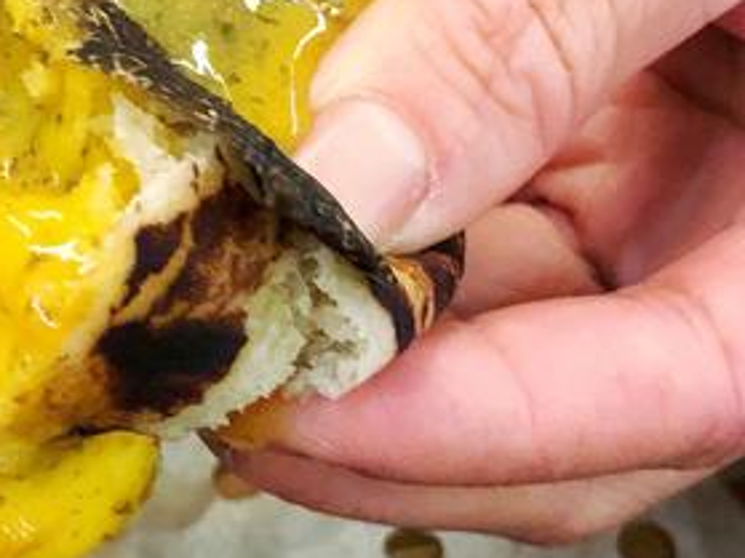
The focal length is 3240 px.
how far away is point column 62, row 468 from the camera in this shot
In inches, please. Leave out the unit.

12.0

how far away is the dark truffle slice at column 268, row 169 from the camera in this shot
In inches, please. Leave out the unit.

10.6

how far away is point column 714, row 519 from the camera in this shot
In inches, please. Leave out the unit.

16.0

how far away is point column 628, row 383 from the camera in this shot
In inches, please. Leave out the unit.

12.3

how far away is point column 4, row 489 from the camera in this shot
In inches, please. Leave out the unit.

12.0

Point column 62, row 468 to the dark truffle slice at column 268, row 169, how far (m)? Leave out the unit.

0.048

